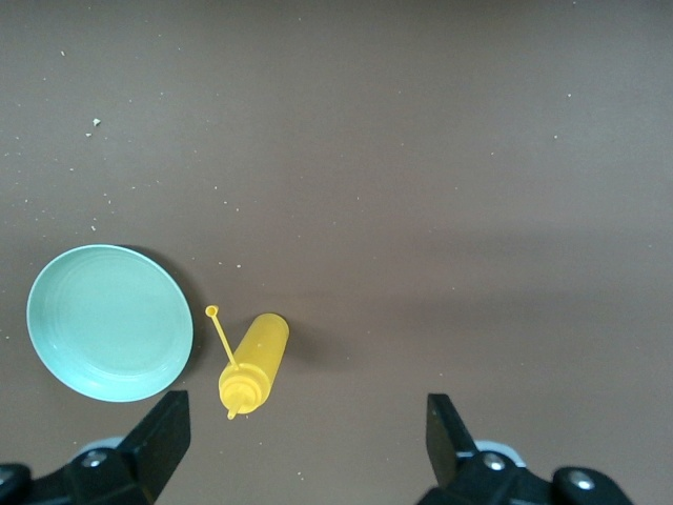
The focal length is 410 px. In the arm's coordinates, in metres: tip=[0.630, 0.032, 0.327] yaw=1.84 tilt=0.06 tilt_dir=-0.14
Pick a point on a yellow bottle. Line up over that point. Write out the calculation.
Yellow bottle: pixel (246, 379)
Going straight down, the gripper lands at: (333, 258)
Offset right in the image: about -0.074 m
Offset up in the image: about -0.081 m
Image right, in the arm's axes = (cos(yaw), sin(yaw)) = (cos(1.84), sin(1.84)) = (-0.266, 0.964)
Image up, in the arm's axes = (-sin(yaw), cos(yaw)) = (-0.964, -0.266)
Move = offset right * image right + offset up * image up = -0.074 * (-0.266, 0.964) + (-0.081) * (-0.964, -0.266) = (0.098, -0.050) m
Goal = tip + move = (0.630, 0.032) + (0.098, -0.050) = (0.728, -0.018) m
Length of the move = sqrt(0.098^2 + (-0.050)^2) = 0.110 m
Lined up before the move (within 0.02 m)? 0.110 >= 0.02, so no
